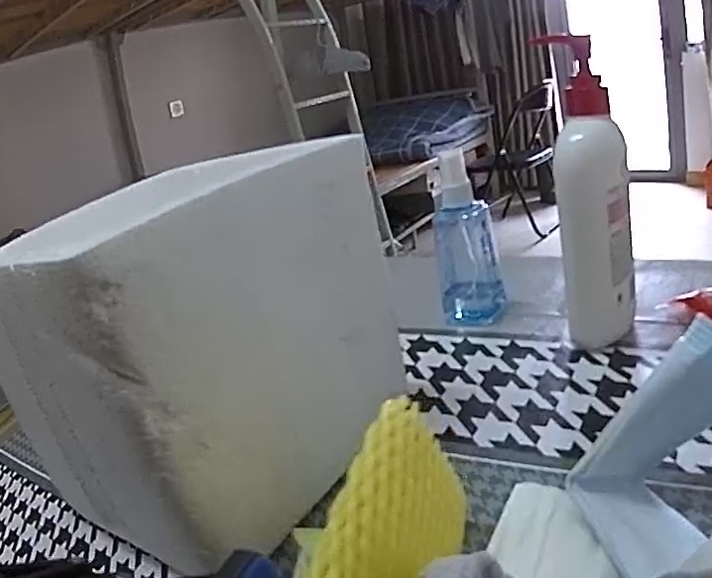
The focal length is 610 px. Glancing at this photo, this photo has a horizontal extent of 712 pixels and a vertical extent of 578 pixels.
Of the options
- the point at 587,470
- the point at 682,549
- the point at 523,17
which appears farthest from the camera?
the point at 523,17

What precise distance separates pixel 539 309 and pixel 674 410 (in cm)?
23.5

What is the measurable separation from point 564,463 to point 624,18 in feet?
12.829

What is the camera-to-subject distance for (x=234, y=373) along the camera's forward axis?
0.251 metres

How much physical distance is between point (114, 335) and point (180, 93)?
9.984ft

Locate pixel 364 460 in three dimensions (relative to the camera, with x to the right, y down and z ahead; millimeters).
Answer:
(2, 59, 206)

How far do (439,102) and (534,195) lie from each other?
86.1 cm

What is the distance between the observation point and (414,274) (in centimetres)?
57.9

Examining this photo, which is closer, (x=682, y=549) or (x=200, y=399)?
(x=682, y=549)

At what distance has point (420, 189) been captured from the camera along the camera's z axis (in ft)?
11.073

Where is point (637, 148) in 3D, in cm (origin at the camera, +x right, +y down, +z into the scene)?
(178.2, -98.2, 363.6)

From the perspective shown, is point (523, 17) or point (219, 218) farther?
point (523, 17)

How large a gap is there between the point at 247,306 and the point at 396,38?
13.718 feet

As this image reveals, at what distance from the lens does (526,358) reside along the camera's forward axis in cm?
37.9

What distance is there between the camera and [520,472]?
10.91 inches

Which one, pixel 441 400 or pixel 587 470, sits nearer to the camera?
pixel 587 470

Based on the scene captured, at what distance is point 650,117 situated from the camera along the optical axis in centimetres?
351.4

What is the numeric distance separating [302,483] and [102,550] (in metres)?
0.135

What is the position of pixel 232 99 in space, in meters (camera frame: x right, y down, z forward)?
(-0.729, -1.050, 3.252)

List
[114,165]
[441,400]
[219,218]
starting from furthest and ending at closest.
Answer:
[114,165] > [441,400] > [219,218]

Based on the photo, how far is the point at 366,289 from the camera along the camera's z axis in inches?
12.84

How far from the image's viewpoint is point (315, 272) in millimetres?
292

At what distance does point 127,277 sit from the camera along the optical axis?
0.208 m
